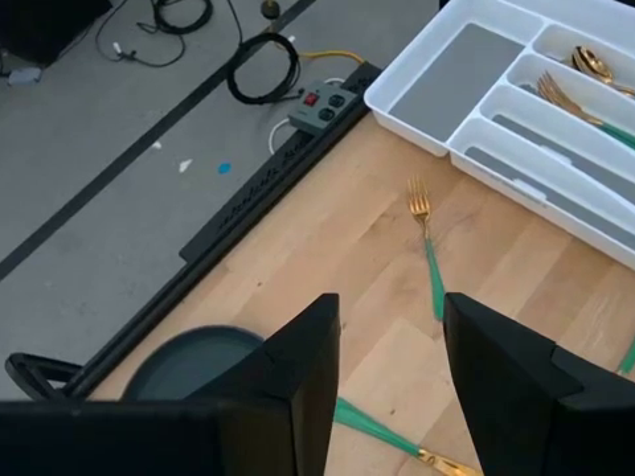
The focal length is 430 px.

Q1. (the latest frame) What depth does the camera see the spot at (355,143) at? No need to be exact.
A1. 56 centimeters.

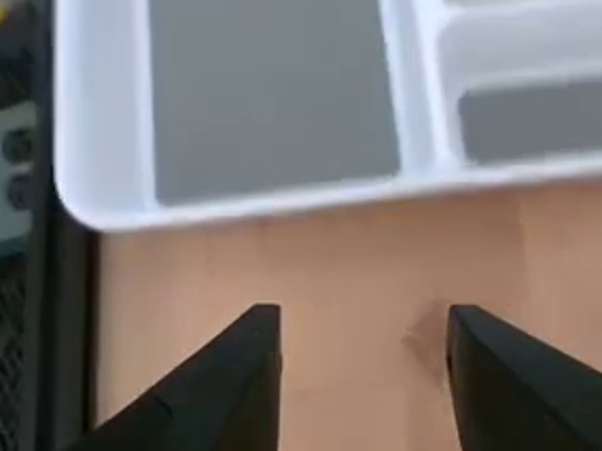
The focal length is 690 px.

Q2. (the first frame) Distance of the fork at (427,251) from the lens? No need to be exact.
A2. 48 centimeters.

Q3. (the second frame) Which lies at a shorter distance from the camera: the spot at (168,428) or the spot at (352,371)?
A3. The spot at (168,428).

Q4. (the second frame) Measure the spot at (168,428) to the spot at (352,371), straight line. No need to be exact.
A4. 18 centimeters.

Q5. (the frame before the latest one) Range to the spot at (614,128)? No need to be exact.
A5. 49 centimeters.

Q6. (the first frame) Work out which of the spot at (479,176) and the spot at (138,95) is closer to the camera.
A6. The spot at (479,176).

